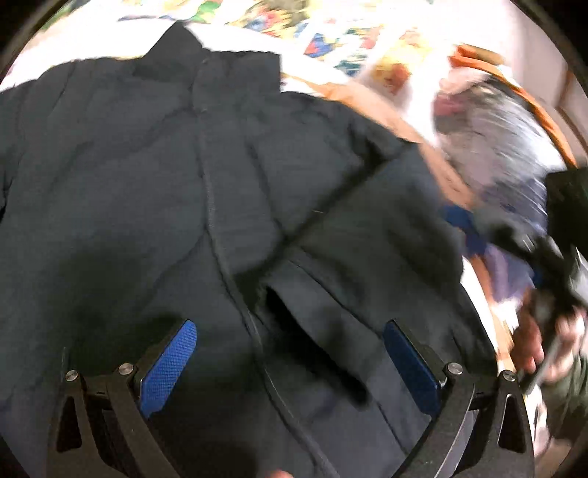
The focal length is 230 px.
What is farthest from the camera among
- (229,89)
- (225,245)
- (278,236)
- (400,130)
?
(400,130)

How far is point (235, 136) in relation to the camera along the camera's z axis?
0.21 meters

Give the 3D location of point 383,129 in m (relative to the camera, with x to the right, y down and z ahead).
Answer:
(0.160, -0.216, 0.322)

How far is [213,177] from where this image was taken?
17.2 cm

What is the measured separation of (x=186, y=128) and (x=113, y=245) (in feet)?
0.46

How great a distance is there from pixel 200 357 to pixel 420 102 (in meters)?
1.35

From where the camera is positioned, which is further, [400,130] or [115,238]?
[400,130]

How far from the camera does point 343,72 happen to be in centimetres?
58.6

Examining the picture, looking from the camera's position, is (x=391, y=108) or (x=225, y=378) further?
(x=391, y=108)

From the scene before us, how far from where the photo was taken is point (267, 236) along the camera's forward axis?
0.17 m

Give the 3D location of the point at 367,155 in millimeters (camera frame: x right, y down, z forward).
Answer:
(117, -152, 308)

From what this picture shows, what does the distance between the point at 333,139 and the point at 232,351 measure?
305 millimetres

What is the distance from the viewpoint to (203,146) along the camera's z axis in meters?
0.18

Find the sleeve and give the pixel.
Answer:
(368, 235)

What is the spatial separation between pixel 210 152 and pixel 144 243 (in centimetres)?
11.1

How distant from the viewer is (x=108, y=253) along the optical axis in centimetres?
10.0

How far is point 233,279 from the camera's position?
0.14 m

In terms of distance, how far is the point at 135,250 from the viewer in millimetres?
111
